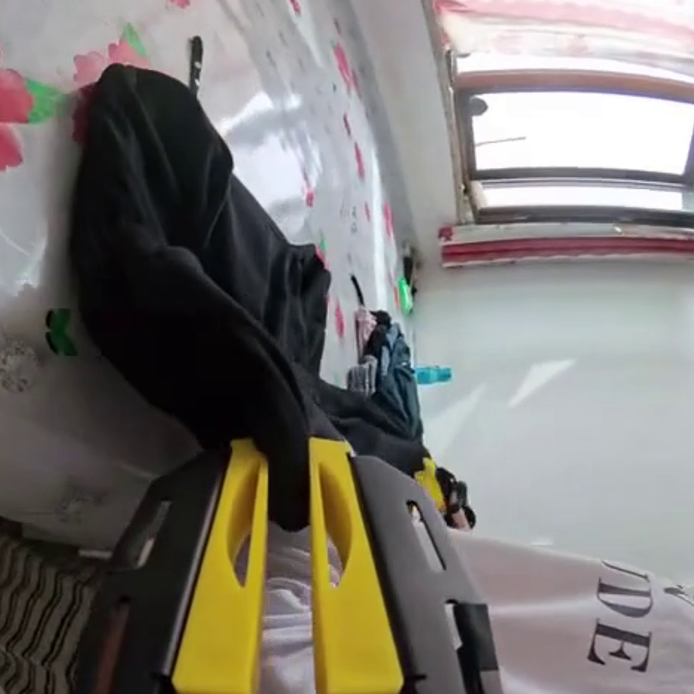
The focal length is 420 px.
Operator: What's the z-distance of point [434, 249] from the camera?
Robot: 2.247 m
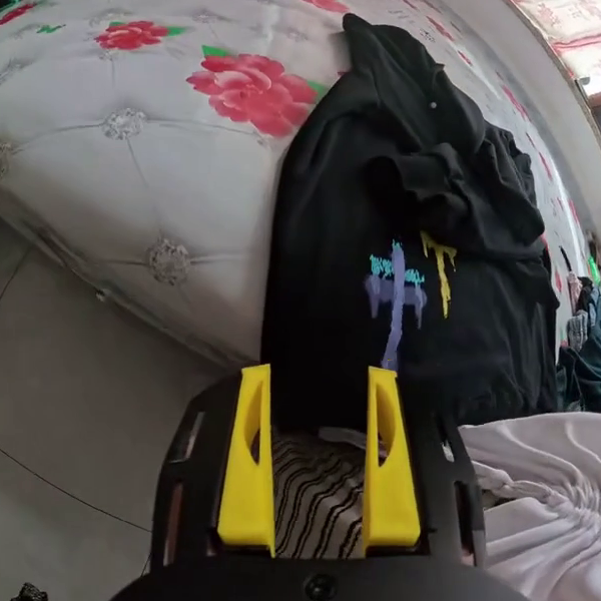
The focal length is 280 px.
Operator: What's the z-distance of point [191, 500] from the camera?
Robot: 0.058 m
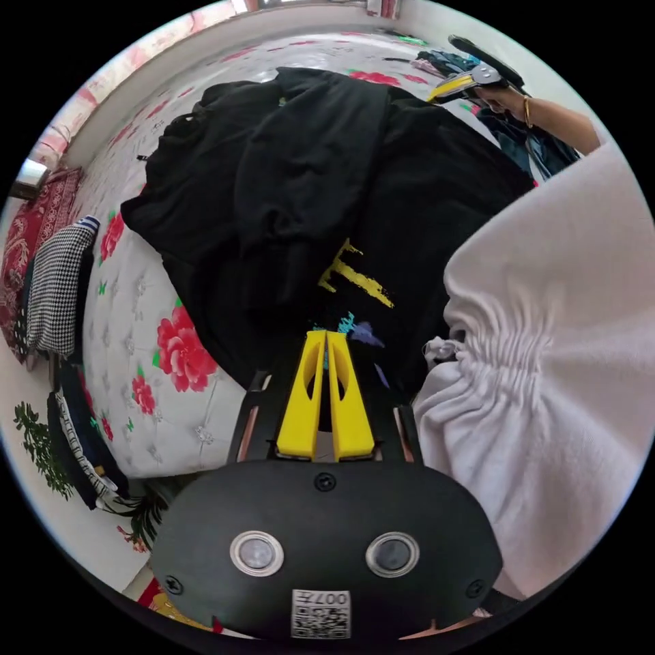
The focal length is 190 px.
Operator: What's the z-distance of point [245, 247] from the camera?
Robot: 0.152 m
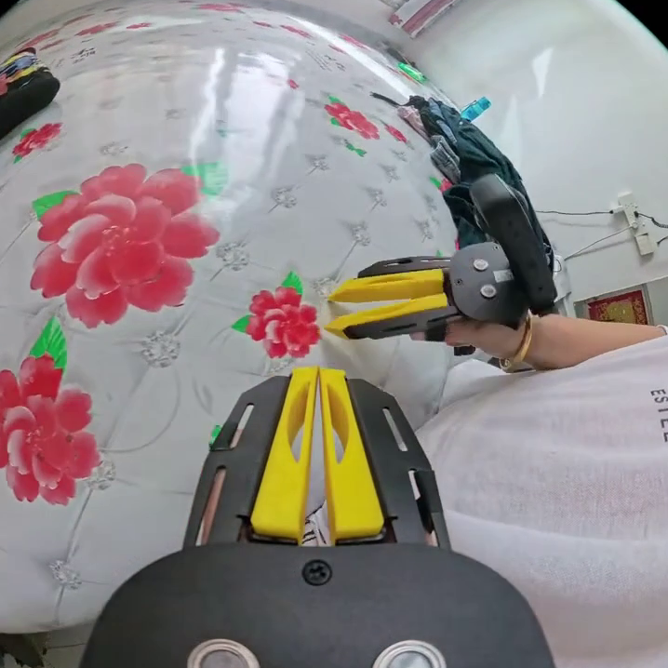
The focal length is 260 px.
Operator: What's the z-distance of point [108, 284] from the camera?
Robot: 0.162 m
